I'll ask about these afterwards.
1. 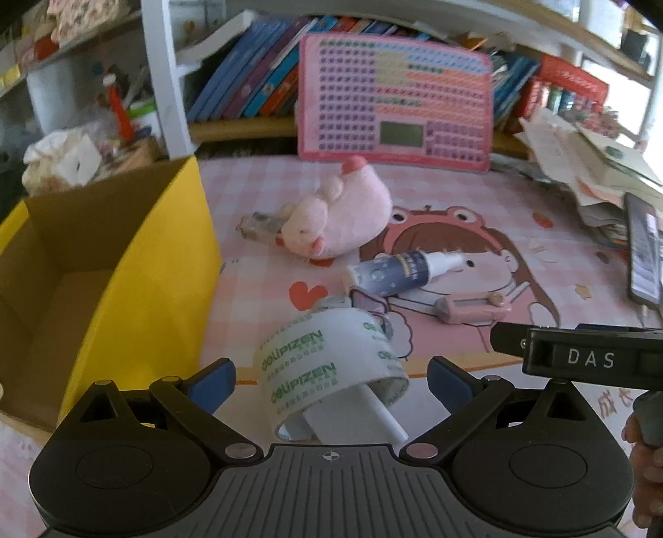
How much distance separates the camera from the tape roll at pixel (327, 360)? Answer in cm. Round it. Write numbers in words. fourteen centimetres
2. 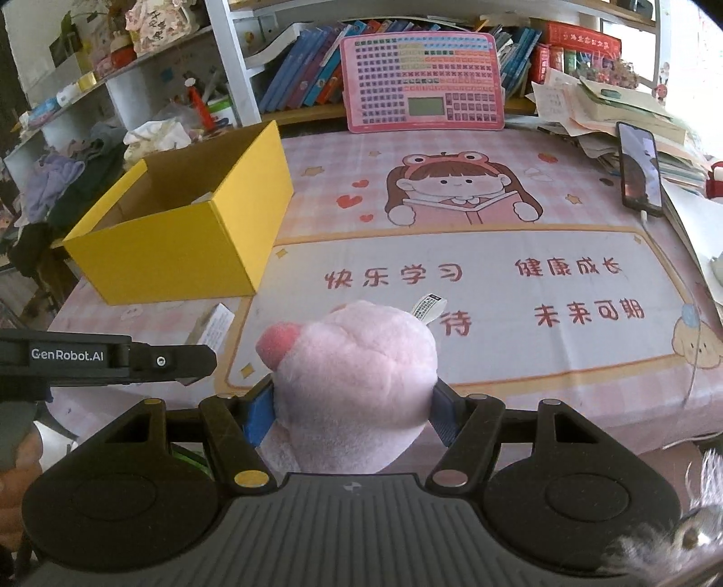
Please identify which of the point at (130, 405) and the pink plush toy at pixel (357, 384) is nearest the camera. the pink plush toy at pixel (357, 384)
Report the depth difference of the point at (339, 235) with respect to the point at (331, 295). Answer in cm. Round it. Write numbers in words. six centimetres
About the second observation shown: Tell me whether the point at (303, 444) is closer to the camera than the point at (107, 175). yes
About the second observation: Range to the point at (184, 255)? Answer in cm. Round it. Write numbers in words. thirty-one centimetres
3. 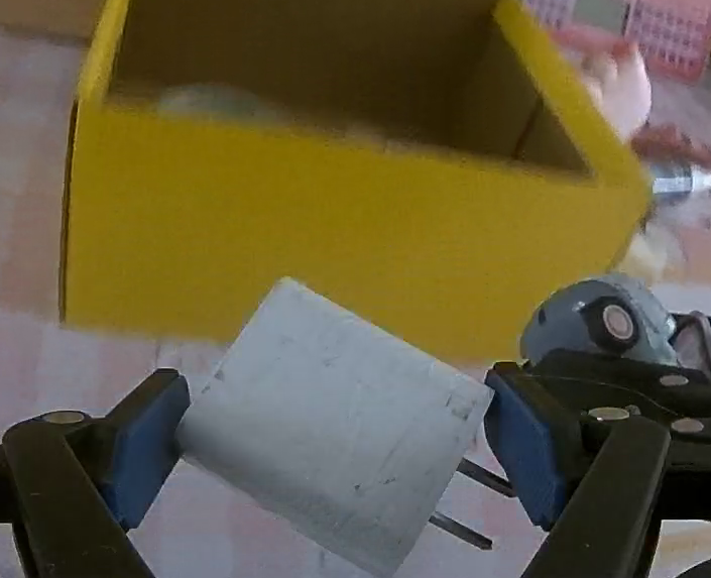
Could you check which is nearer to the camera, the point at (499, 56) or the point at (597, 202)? the point at (597, 202)
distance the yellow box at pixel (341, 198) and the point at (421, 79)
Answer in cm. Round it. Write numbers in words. twenty-four centimetres
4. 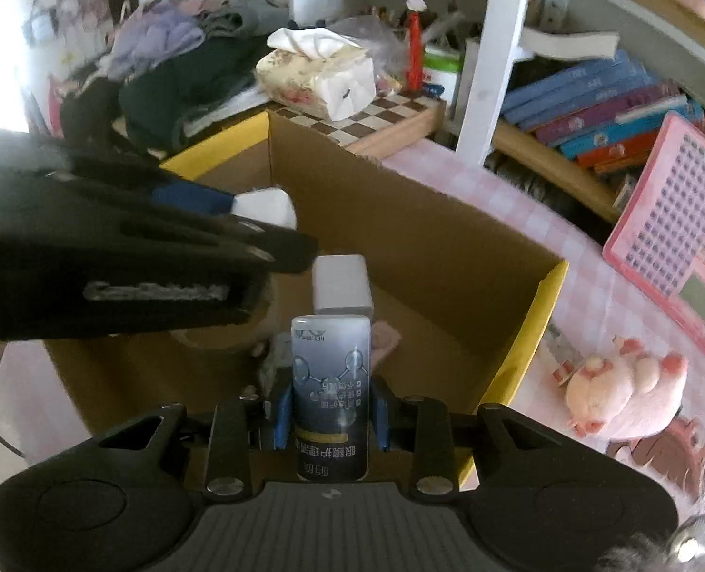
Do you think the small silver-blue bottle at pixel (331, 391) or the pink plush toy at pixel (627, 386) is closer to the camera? the small silver-blue bottle
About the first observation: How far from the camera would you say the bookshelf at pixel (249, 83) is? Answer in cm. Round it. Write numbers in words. forty-five centimetres
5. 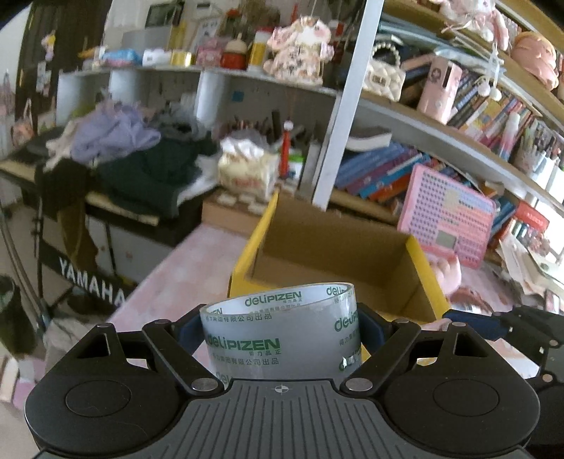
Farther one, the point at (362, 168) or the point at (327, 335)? the point at (362, 168)
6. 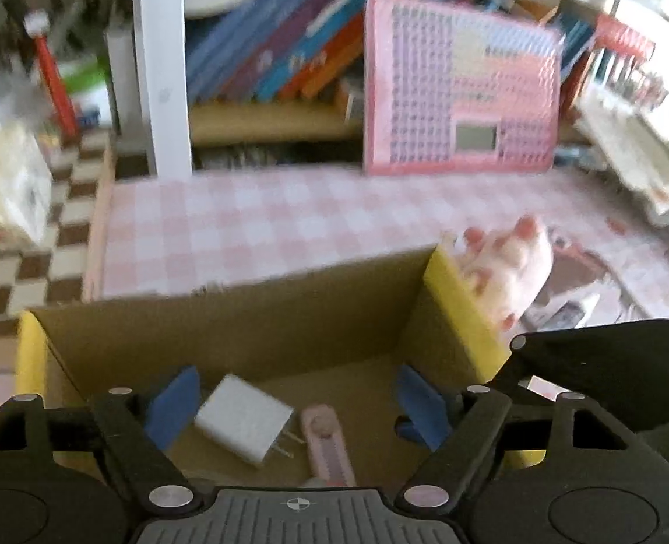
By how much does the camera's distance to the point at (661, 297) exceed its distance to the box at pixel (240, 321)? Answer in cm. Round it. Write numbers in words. twenty-one centimetres
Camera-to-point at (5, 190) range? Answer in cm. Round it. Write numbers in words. twenty-five centimetres
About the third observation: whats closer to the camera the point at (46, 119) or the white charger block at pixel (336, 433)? the white charger block at pixel (336, 433)
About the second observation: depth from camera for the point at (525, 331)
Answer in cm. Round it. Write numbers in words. twenty-seven centimetres
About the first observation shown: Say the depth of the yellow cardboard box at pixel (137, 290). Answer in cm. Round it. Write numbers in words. fourteen centimetres
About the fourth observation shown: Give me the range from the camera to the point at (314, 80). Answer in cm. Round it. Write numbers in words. thirty-three centimetres
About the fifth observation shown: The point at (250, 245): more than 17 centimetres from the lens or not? yes
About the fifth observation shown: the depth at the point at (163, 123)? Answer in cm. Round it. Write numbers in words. fifty-four centimetres
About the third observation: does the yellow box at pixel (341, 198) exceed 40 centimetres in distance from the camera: no
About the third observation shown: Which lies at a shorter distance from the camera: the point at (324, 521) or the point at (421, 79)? the point at (324, 521)
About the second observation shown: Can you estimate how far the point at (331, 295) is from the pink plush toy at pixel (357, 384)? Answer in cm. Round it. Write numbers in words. twenty-two centimetres
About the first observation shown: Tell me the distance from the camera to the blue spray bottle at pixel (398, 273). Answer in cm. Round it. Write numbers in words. twenty-six centimetres
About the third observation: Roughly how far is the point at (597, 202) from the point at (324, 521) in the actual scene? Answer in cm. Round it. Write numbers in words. twenty-two centimetres
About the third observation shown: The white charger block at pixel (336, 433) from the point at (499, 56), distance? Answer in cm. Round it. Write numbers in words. thirty-eight centimetres
